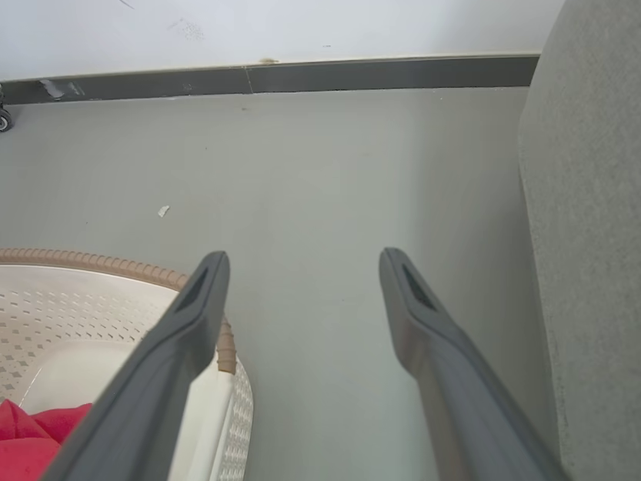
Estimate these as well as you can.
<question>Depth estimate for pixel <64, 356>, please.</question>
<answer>36.9cm</answer>
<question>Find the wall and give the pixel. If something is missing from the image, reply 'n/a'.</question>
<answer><283, 11></answer>
